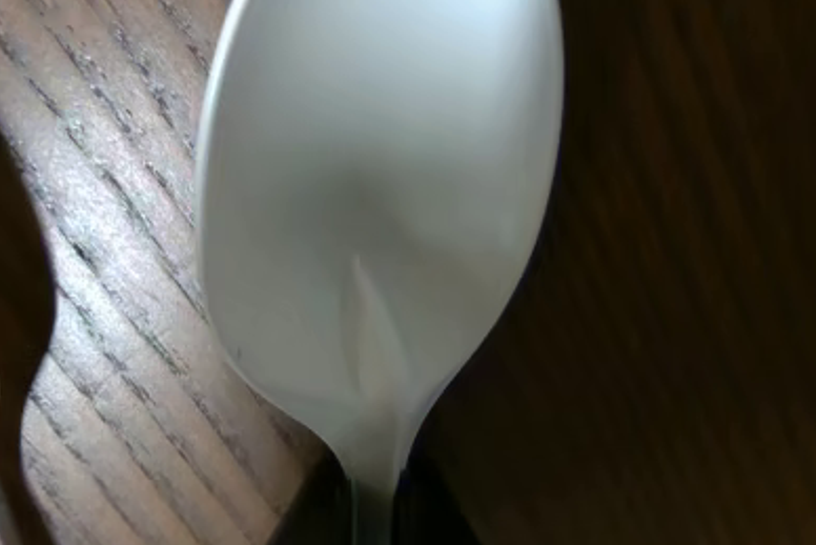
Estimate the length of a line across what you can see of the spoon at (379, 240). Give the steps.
Real size ≈ 3.8 cm
Edge pixels: (201, 205), (523, 269)
Size in the image = √((523 − 201)² + (269 − 205)²) = 328 px
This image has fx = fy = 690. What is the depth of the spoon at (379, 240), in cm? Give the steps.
Depth = focal length × real size ÷ size in the image = 690 × 3.8 ÷ 328 = 8.0 cm
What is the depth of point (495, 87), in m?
0.07
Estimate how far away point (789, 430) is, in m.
0.09
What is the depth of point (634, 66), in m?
0.07
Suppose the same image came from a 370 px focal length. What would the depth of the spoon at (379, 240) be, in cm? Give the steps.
Depth = focal length × real size ÷ size in the image = 370 × 3.8 ÷ 328 = 4.3 cm
